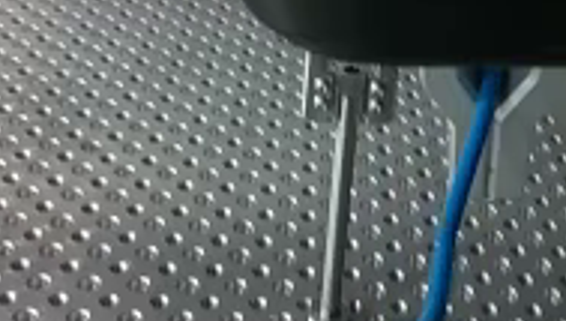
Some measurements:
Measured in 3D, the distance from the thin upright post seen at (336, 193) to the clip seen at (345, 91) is 46 mm.
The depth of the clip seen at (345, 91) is 312 mm.
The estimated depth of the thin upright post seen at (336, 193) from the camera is 341 mm.
